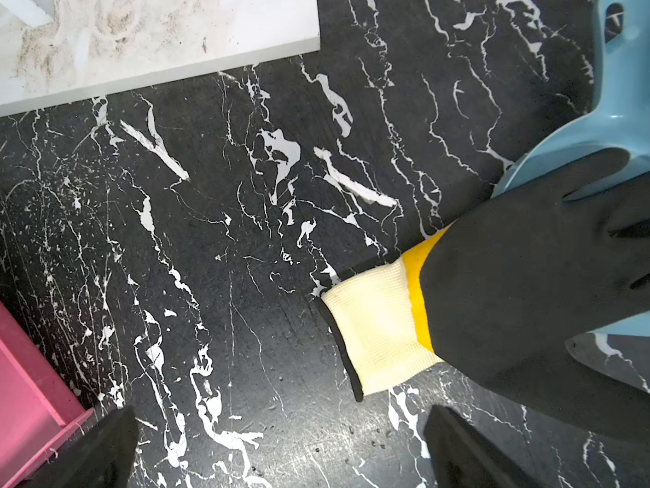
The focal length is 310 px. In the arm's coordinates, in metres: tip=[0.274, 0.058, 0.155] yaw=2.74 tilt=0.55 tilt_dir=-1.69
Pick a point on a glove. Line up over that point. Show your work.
Glove: pixel (545, 265)
Spot straight below the gripper: (316, 331)
Error right in the image ≈ 0.142 m
Error up in the image ≈ 0.047 m
Image right, in the arm's axes = (cos(yaw), sin(yaw)) = (cos(2.74), sin(2.74)) = (-0.920, 0.391)
Image up, in the arm's axes = (-sin(yaw), cos(yaw)) = (-0.391, -0.920)
Move = error right × image right + error up × image up = 0.142 × (-0.920, 0.391) + 0.047 × (-0.391, -0.920) = (-0.149, 0.012) m
Goal = tip + move = (0.274, 0.058) + (-0.149, 0.012) = (0.125, 0.070) m
Distance to move = √((-0.149)² + 0.012²) = 0.149 m
Lined up before moving (within 0.02 m)? 0.149 ≥ 0.02, so no
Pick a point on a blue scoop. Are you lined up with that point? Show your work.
Blue scoop: pixel (628, 123)
Spot straight below the gripper: (316, 331)
Error right in the image ≈ 0.195 m
Error up in the image ≈ 0.129 m
Image right, in the arm's axes = (cos(yaw), sin(yaw)) = (cos(2.74), sin(2.74)) = (-0.920, 0.391)
Image up, in the arm's axes = (-sin(yaw), cos(yaw)) = (-0.391, -0.920)
Move = error right × image right + error up × image up = 0.195 × (-0.920, 0.391) + 0.129 × (-0.391, -0.920) = (-0.230, -0.042) m
Goal = tip + move = (0.274, 0.058) + (-0.230, -0.042) = (0.044, 0.016) m
Distance to move = √((-0.230)² + (-0.042)²) = 0.234 m
Lined up (within 0.02 m)? 0.234 ≥ 0.02, so no
